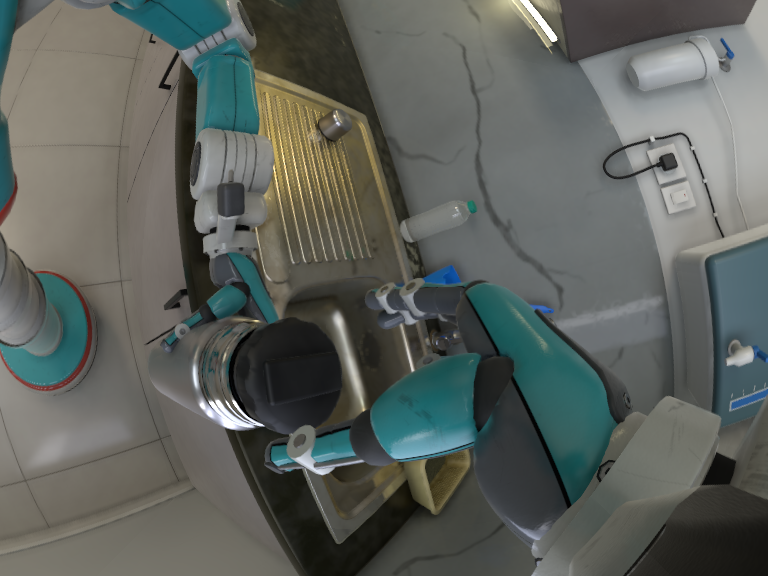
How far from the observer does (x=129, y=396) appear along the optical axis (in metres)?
0.787

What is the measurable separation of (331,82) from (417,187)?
39.0 centimetres

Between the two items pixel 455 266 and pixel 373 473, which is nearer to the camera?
pixel 373 473

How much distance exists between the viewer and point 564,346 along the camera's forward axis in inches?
2.10

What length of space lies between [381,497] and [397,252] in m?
0.564

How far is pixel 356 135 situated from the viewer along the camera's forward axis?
0.756 meters

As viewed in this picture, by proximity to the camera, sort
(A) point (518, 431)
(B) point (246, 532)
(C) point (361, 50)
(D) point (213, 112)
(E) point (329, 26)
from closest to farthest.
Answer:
(A) point (518, 431) < (D) point (213, 112) < (B) point (246, 532) < (E) point (329, 26) < (C) point (361, 50)

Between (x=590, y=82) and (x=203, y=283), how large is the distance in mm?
907

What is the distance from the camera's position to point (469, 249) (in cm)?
77.1

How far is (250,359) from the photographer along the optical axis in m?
0.109

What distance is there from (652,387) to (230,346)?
848 millimetres

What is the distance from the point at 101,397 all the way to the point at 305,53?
1269 millimetres

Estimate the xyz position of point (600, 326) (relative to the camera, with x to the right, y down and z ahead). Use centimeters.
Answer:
(50.8, 9.0, 59.7)

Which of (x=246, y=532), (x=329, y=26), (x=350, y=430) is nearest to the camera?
(x=350, y=430)

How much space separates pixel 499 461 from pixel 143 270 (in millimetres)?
932

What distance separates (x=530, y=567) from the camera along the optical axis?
31.1 cm

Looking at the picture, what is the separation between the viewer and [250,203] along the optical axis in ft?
0.689

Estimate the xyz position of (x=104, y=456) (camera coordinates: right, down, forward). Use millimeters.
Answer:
(-963, 580, 633)

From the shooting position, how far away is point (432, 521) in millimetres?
519

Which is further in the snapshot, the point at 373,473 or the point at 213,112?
the point at 373,473

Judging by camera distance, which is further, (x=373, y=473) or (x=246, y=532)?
(x=246, y=532)

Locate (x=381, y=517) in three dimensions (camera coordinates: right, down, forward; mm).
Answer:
(-5, 452, 491)

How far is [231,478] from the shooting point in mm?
481
